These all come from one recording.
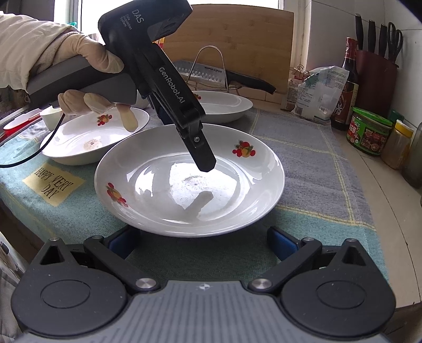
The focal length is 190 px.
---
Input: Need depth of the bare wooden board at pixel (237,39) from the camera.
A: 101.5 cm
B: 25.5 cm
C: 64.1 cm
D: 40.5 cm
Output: D
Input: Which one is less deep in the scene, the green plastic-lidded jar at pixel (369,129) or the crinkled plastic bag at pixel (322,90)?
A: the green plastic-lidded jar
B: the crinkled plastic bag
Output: A
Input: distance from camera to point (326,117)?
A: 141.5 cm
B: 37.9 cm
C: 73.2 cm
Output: B
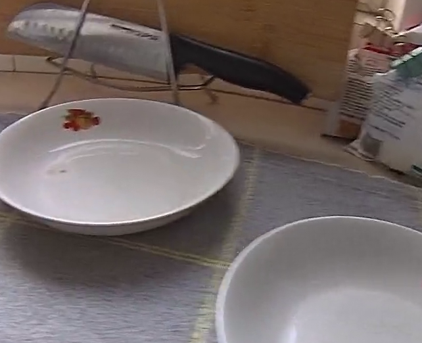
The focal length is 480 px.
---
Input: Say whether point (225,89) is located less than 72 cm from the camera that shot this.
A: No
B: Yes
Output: B
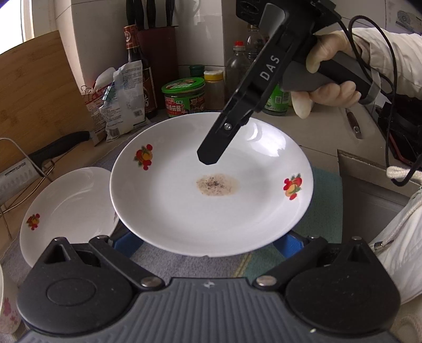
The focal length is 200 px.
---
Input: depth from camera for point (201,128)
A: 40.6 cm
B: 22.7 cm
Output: B
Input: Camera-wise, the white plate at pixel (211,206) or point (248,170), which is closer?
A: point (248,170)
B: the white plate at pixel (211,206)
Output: B
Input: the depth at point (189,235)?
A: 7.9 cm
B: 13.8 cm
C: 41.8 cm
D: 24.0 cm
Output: B
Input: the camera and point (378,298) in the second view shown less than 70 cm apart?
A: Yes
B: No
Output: A
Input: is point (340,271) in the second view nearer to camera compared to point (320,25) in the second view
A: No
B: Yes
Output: B
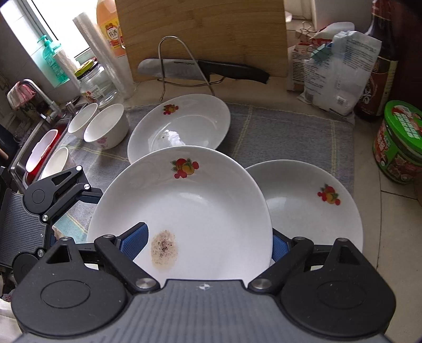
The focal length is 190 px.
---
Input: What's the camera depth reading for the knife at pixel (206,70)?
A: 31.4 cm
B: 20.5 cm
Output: A
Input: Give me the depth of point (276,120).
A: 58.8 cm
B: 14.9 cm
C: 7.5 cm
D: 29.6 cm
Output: D
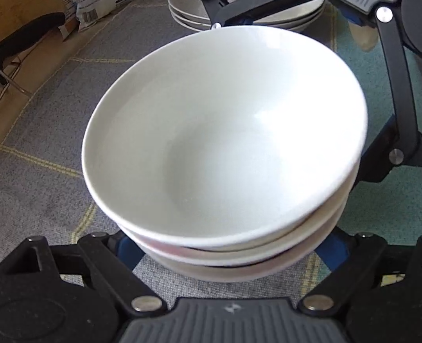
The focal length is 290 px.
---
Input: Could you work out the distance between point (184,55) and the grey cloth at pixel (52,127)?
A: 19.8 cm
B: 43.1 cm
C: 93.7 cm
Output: A
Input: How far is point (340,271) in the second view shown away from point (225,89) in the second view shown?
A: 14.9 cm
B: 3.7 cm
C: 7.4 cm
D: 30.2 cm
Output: D
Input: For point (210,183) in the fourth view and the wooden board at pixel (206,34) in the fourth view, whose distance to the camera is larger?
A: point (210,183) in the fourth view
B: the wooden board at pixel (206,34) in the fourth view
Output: B
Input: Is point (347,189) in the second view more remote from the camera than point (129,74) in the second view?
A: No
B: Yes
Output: A
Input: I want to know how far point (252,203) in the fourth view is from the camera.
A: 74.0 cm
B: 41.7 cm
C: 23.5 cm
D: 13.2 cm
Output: D
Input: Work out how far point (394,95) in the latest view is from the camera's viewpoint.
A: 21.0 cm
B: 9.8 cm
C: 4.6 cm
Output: B
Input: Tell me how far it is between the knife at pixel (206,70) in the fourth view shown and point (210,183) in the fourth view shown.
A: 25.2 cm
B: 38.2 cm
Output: A
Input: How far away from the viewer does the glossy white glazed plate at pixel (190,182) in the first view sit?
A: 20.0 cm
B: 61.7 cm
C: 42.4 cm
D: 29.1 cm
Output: A
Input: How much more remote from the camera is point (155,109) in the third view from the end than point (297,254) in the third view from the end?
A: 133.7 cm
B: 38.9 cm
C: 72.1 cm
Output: B
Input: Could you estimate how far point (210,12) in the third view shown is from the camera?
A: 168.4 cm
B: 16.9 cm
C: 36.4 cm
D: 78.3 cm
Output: C
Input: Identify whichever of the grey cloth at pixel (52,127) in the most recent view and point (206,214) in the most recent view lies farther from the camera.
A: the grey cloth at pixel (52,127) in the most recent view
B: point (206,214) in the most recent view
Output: A
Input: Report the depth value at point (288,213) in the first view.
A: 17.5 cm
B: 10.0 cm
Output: A
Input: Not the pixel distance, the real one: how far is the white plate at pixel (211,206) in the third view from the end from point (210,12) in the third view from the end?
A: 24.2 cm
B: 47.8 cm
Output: B
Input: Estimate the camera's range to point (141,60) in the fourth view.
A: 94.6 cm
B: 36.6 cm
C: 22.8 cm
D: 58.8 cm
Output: B
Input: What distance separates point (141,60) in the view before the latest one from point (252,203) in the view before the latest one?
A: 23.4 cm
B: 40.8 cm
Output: B
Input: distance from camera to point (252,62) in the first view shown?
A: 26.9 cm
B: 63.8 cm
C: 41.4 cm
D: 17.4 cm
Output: C
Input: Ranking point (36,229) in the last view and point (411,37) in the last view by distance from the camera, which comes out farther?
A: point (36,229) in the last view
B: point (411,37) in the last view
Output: A
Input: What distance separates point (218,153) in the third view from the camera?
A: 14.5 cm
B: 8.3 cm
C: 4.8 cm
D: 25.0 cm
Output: A
